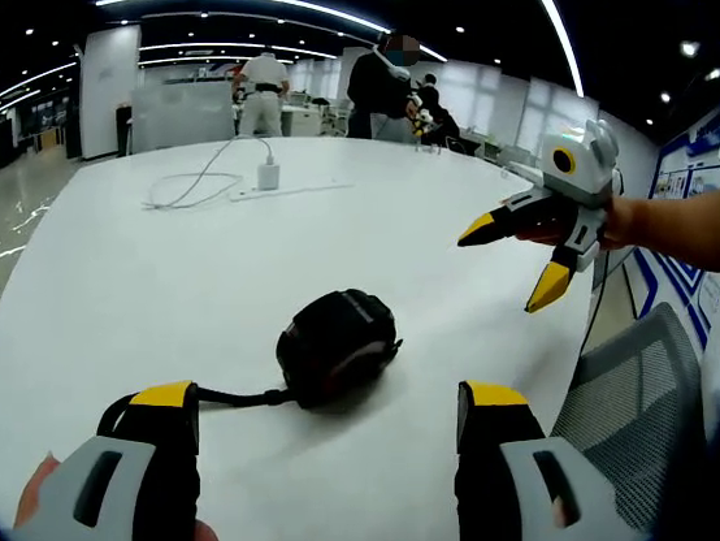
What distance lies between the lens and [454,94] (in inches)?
196.00

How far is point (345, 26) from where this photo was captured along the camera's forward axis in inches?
150.75

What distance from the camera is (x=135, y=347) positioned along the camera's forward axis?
187 mm

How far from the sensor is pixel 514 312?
1.123ft

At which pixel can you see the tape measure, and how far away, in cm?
[338, 346], 15.9 cm

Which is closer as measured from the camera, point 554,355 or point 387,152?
point 554,355

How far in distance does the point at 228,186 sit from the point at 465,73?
6.354 meters

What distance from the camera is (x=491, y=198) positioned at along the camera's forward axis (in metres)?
0.838

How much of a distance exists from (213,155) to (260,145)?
0.715 ft

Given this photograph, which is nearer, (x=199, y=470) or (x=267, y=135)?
(x=199, y=470)

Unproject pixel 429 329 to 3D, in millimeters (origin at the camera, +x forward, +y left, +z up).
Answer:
(291, -77, -65)

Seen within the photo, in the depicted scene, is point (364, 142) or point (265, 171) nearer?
point (265, 171)

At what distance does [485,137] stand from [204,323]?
226.62 inches

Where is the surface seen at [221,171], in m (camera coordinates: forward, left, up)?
(0.586, 0.339, 0.245)

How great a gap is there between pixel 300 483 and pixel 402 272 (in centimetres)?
28.5

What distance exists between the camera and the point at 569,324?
1.117 feet

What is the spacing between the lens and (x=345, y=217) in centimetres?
47.7

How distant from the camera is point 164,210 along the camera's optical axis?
15.36 inches
